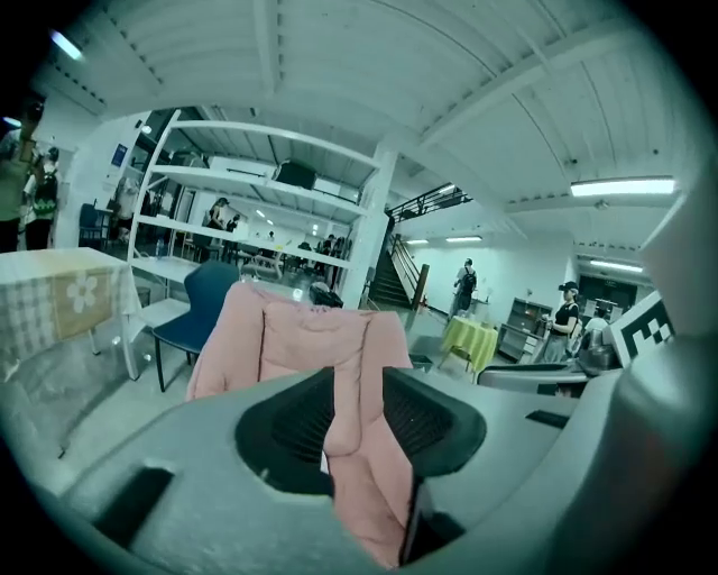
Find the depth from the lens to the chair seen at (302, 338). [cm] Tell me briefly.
The chair seen at (302, 338) sits 51.1 centimeters from the camera.
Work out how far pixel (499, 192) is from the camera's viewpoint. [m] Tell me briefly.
From the lens, pixel (499, 192) is about 2.125 meters away.
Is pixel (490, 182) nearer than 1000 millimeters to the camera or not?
No.
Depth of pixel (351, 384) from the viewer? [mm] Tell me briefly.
Pixel (351, 384) sits 532 millimeters from the camera.
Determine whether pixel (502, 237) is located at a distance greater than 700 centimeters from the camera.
No.
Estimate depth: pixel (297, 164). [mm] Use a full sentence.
From where the picture was taken, pixel (297, 164) is about 1044 millimeters away.
